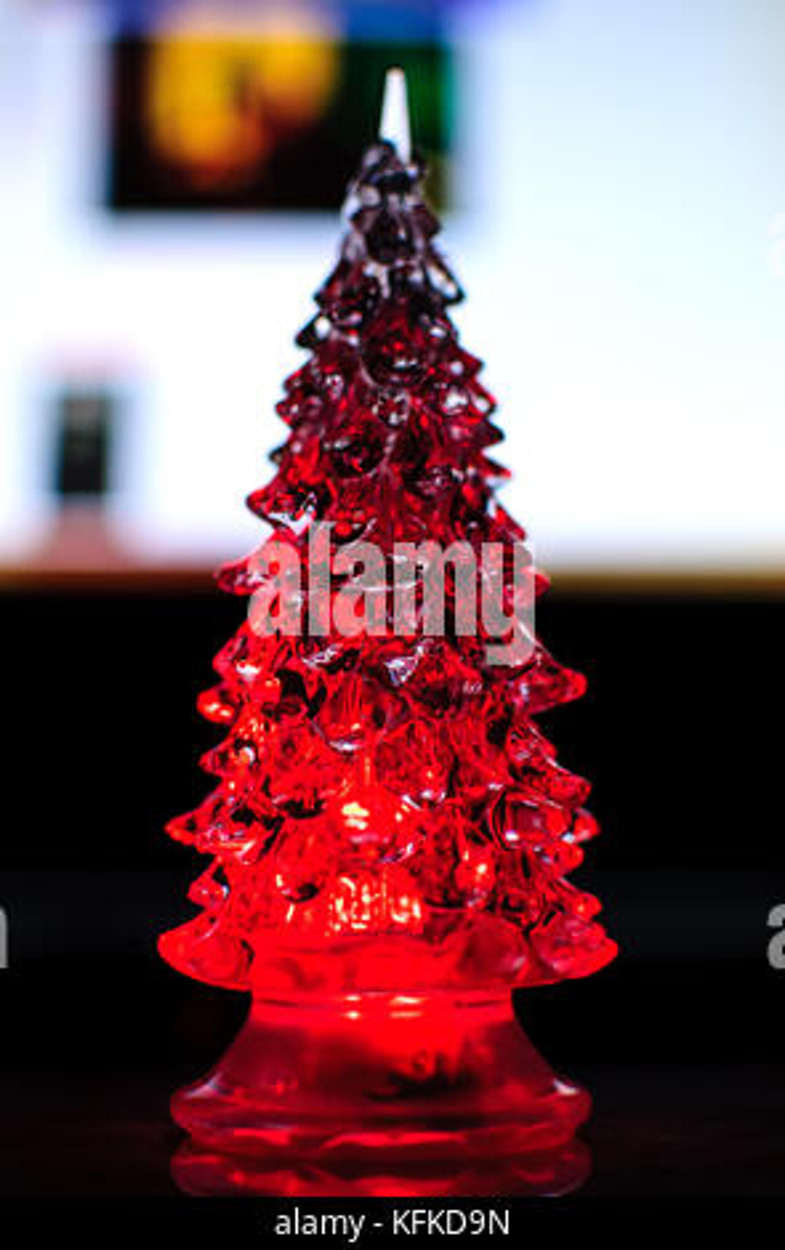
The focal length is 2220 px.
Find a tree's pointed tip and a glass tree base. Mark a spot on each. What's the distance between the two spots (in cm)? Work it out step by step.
Tree's pointed tip: at (395, 113), depth ≈ 26.4 cm
Glass tree base: at (381, 1086), depth ≈ 24.2 cm
Offset in the image plane ≈ 11.1 cm
Depth offset = 26.4 − 24.2 = 2.2 cm
Total distance = √(offset in the image plane² + depth offset²) = √(11.1² + 2.2²) = 11.3 cm
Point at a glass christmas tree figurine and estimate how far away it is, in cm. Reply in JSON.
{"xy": [384, 751], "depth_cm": 24.9}
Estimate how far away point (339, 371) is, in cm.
25.9
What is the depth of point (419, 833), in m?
0.248
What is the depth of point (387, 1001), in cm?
24.4
